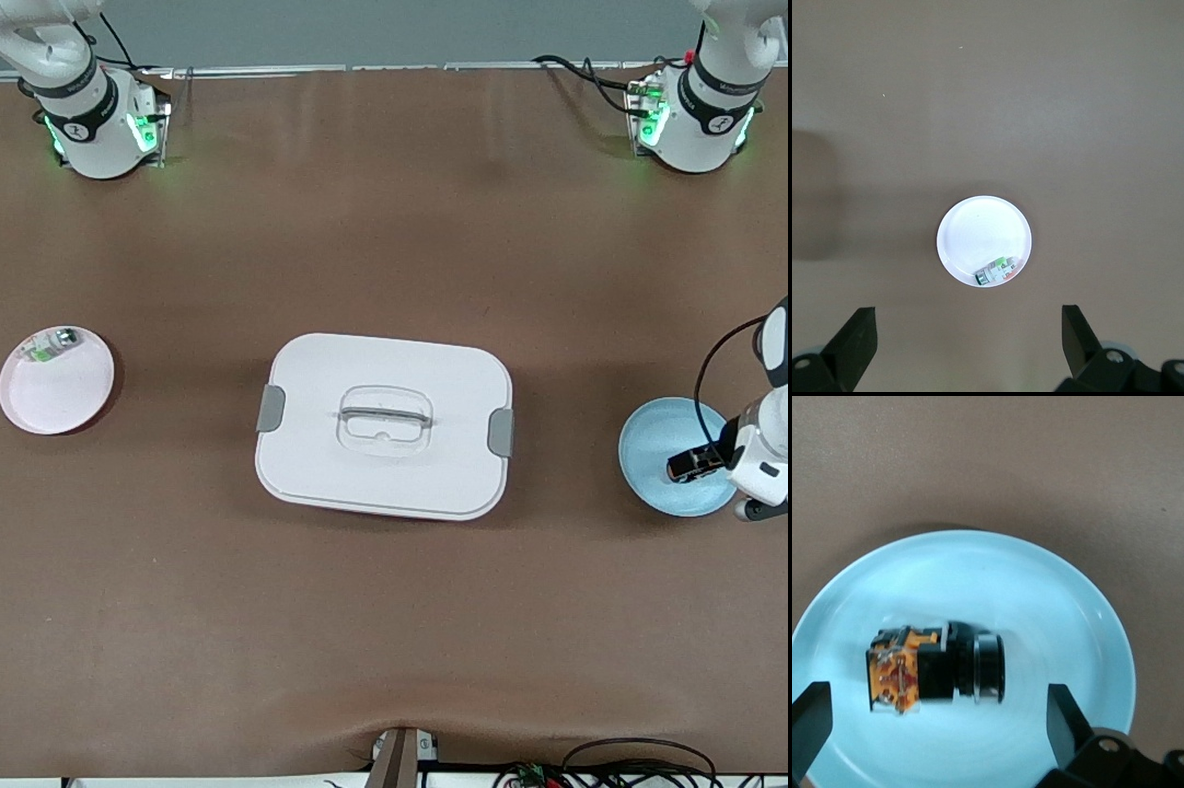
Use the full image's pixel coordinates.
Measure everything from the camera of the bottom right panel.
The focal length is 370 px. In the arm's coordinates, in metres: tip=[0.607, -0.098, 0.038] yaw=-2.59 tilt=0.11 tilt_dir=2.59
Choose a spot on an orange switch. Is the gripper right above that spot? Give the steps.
Orange switch: pixel (935, 665)
Spot straight below the gripper: (939, 688)
Gap right in the picture ~ -0.002 m
Gap up in the picture ~ 0.012 m
Picture right, in the arm's axes = (cos(yaw), sin(yaw)) = (cos(-2.59), sin(-2.59)) = (-0.852, -0.524)
Picture up, in the arm's axes = (-sin(yaw), cos(yaw)) = (0.524, -0.852)
Move = gap right * picture right + gap up * picture up = -0.002 * (-0.852, -0.524) + 0.012 * (0.524, -0.852) = (0.008, -0.009) m
Goal = tip + move = (0.607, -0.098) + (0.008, -0.009) = (0.615, -0.107) m
Distance to move = sqrt(0.008**2 + (-0.009)**2) = 0.012 m
Lined up (within 0.02 m)? 0.012 < 0.02, so yes
